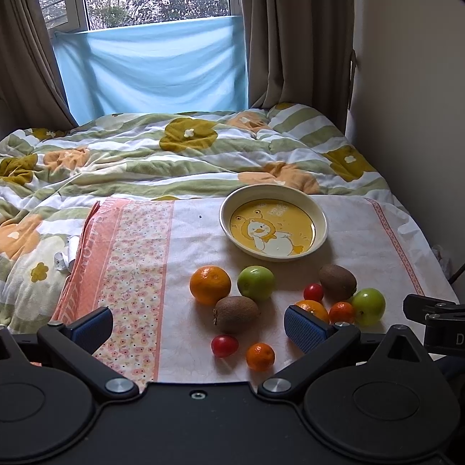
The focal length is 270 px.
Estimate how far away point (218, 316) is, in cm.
34.6
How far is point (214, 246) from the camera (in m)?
0.472
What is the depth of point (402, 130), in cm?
84.3
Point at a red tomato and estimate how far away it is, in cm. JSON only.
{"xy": [223, 346], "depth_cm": 32.8}
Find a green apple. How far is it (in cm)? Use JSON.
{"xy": [255, 281], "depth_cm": 36.5}
